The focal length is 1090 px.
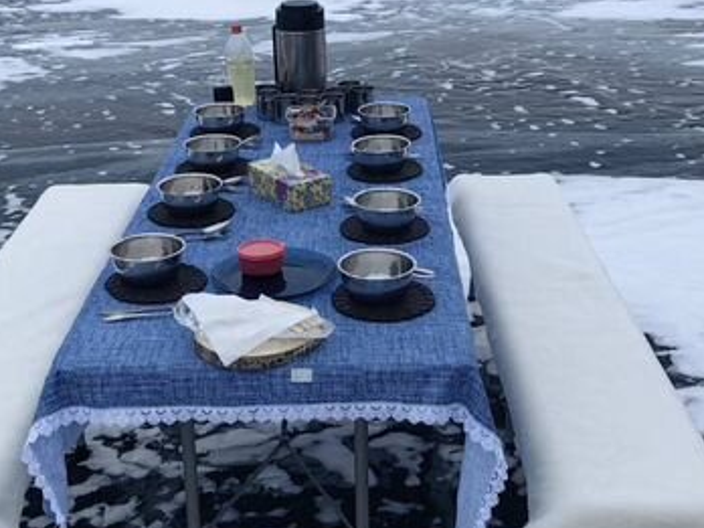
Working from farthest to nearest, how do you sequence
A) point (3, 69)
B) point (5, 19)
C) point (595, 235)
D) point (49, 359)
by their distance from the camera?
point (5, 19) → point (3, 69) → point (595, 235) → point (49, 359)

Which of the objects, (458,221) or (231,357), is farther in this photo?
(458,221)

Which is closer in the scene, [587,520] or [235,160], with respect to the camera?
[587,520]

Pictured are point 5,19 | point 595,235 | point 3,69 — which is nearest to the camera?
point 595,235

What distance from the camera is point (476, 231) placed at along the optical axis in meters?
5.30

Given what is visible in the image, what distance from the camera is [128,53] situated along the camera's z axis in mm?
12148

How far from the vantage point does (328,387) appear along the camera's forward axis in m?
3.28

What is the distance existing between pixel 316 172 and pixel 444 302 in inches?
41.8

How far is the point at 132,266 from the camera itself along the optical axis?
3.63m

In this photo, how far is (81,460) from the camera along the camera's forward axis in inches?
203

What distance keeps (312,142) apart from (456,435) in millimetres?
1557

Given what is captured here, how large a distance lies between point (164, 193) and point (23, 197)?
14.0 ft

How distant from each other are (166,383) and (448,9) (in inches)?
453

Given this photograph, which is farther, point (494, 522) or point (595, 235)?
point (595, 235)

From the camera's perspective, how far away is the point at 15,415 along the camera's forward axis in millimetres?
3882

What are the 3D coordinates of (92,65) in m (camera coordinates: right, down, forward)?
(-2.82, -2.15, 11.67)

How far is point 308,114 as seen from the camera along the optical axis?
16.8 ft

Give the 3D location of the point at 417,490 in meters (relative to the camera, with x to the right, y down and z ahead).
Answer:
(0.29, 0.99, 4.90)

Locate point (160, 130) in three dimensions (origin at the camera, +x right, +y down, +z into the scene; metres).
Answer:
(-1.69, -1.18, 9.56)

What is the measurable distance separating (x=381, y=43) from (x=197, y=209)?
850 centimetres

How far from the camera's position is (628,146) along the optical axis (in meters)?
9.06

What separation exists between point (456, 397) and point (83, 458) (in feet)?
8.22

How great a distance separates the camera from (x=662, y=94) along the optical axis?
10457 millimetres
